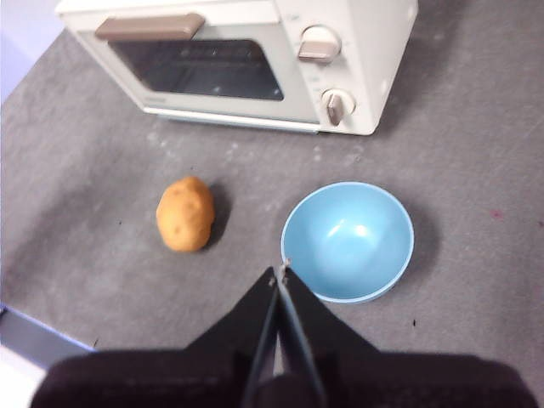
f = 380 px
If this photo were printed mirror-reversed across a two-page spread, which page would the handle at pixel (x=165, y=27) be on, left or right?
right
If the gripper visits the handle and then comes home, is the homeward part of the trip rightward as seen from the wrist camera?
yes
